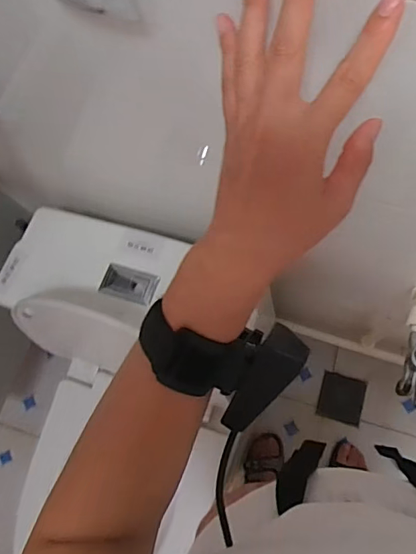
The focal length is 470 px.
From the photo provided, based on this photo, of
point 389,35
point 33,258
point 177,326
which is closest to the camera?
point 389,35

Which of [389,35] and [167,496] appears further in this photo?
[167,496]

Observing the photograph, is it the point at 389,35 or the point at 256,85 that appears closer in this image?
the point at 389,35

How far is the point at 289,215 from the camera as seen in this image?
250 millimetres

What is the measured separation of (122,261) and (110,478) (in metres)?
0.493

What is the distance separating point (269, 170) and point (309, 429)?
1239mm

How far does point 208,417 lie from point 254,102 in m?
0.828

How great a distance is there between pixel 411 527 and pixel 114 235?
1.871ft

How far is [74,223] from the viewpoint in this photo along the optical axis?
77.5cm

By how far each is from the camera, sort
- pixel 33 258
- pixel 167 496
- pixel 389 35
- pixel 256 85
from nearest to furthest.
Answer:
pixel 389 35, pixel 256 85, pixel 167 496, pixel 33 258

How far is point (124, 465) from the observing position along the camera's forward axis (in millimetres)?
307

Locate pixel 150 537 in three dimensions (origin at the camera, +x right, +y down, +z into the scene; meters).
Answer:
(-0.035, 0.168, 0.335)

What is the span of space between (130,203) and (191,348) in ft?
1.695

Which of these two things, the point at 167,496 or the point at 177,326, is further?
the point at 167,496

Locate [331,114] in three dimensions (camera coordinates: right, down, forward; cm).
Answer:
(6.5, -8.5, 23.2)

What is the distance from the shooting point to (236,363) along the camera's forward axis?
30.1 cm

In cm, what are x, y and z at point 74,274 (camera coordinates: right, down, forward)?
(-20.1, -0.8, 76.0)

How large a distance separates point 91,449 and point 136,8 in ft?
0.919

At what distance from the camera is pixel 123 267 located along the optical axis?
0.767 m

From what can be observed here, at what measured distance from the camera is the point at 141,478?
315mm

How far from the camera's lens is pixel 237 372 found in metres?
0.304

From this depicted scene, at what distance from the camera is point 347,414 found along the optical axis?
1.322m

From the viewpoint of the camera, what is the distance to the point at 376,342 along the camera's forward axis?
1029mm
